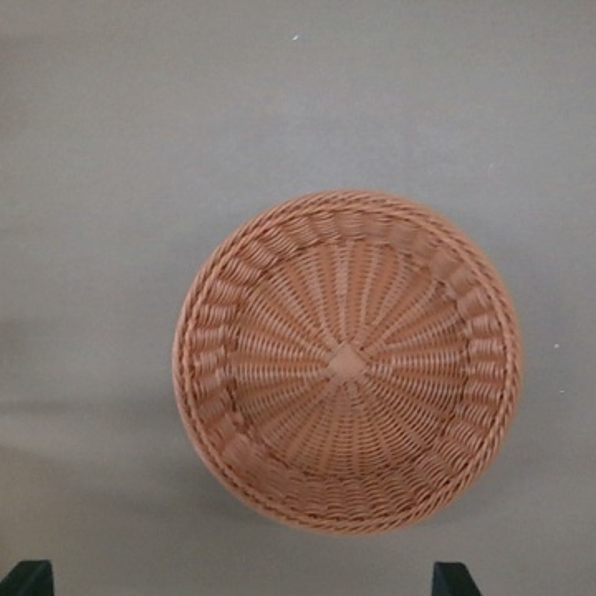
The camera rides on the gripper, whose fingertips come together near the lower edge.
In the pointing direction, the distance still to close between the jaws and the basket at 346,363 is 43 centimetres.
Centering the tool tip on the basket at 346,363 calls for a sideways translation of 6 centimetres to the right.
